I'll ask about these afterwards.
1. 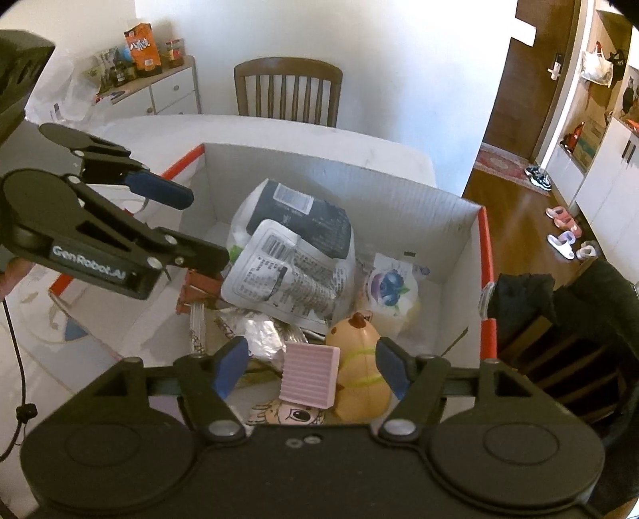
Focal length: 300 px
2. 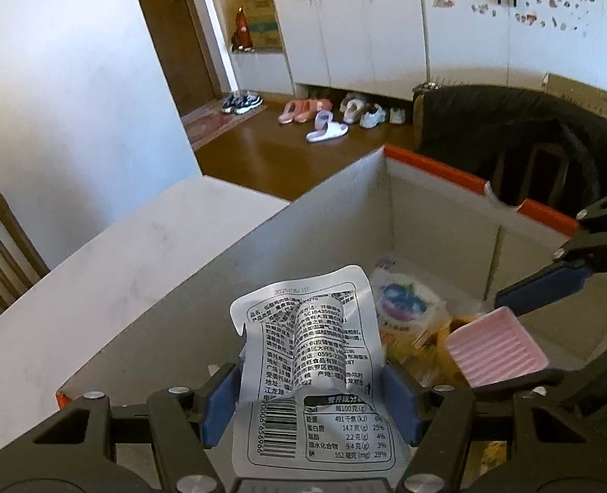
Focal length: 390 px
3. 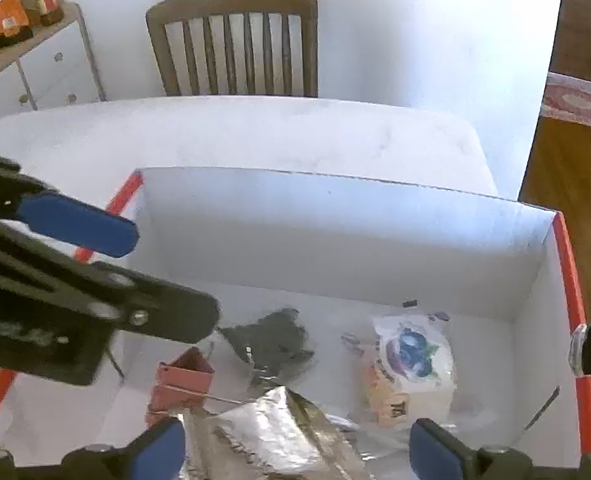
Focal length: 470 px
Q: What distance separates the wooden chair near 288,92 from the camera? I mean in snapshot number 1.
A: 42.3 inches.
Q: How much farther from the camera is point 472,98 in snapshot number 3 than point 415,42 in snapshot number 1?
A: 16.0 inches.
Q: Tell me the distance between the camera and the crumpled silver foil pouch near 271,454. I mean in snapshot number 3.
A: 8.9 inches.
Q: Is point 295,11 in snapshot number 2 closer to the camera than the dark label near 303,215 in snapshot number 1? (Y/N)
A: N.
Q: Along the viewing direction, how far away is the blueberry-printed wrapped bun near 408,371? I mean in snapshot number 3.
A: 9.9 inches.
